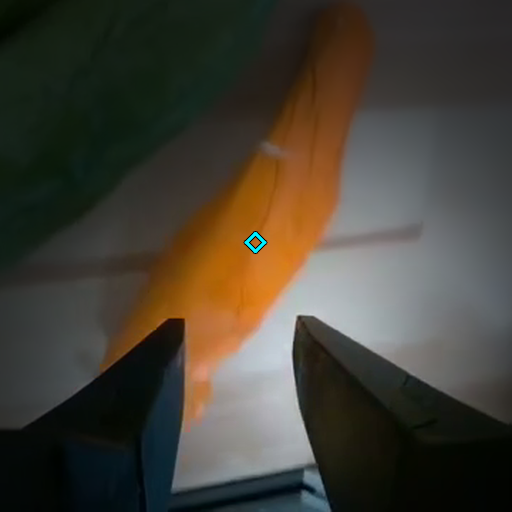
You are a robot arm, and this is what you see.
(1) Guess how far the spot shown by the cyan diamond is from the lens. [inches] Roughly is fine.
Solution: 5 inches.
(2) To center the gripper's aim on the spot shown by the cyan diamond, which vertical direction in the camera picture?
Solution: Up.
